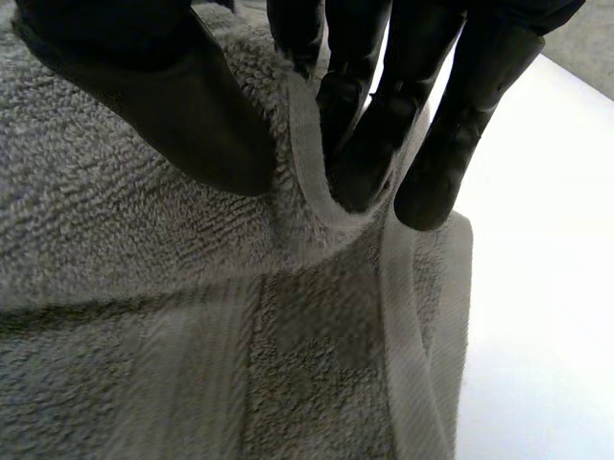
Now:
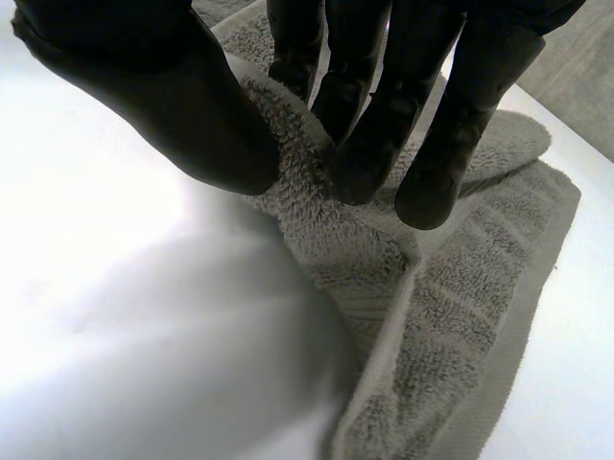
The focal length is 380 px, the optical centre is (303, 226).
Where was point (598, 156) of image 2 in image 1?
[549, 64]
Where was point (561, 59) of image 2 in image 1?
out of view
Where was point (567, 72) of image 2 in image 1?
out of view
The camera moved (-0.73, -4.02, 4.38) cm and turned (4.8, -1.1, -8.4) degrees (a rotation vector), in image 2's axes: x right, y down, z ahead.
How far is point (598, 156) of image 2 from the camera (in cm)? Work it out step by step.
Match in image 1: (549, 64)
Lens distortion: small
With the camera's turn undone = (549, 64) rotated by (-4.8, 1.1, 8.4) degrees = (571, 136)
Disparity in x = 571 - 598 = -27 px
Pixels from centre = 571 - 303 = 268 px
Depth = (focal length · move right - pixels from centre · move ahead) / disparity = (380 · (-0.73) - 268 · 4.38) / (-27) = (-277.4 - 1173.84) / (-27) = -1451.24 / (-27) = 53.7 cm
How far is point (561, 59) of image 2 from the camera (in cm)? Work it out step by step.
Match in image 1: out of view, so can't triangulate
Depth by eye ≈ 58.2 cm
